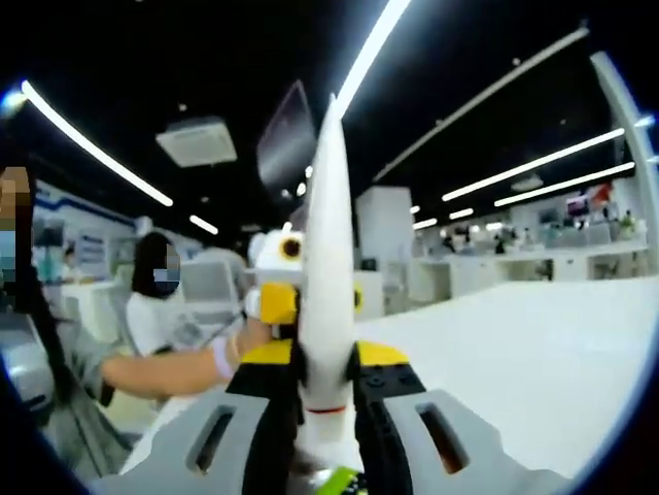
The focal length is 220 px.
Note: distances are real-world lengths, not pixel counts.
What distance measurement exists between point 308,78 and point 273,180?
177.1 cm

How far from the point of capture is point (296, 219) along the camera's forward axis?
1.040 metres

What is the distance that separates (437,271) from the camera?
3063 millimetres

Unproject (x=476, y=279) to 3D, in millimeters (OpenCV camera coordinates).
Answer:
(1847, 404, 2230)

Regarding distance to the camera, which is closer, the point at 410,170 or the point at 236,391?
the point at 236,391

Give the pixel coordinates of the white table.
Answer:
(534,352)

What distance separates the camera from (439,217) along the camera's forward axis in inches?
209.38

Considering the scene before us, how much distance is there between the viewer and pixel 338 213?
102 mm

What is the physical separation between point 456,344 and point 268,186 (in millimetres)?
1065

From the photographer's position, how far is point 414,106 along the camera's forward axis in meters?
2.391

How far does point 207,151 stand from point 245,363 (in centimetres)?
320.9

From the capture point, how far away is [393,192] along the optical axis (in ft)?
15.515

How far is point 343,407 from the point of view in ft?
0.308

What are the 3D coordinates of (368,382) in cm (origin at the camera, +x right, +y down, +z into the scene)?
(1.6, 5.1, 7.0)

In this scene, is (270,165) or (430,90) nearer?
(270,165)

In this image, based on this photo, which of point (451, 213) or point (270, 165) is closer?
point (270, 165)

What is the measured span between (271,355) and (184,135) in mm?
2930

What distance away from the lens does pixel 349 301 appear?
9.8 centimetres
